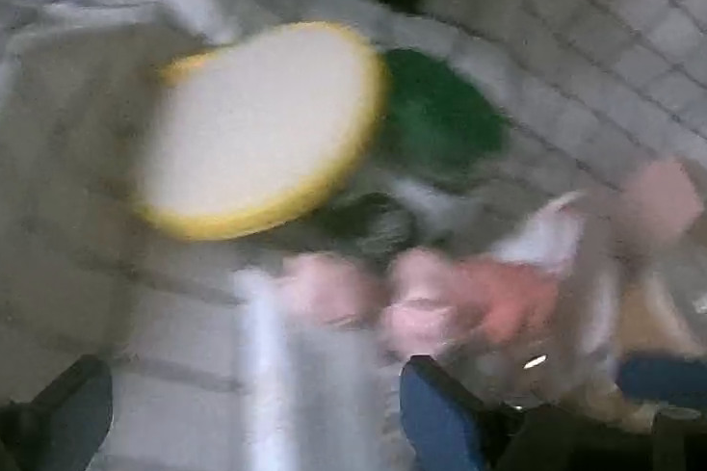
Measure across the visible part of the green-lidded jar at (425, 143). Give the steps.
True size ≈ 8.9 cm
Edge pixels: (374, 262), (457, 71)
Size in pixels = sqrt((457 - 374)^2 + (262 - 71)^2) = 208 px
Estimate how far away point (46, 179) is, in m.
0.260
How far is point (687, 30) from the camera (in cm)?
42.7
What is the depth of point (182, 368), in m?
0.243
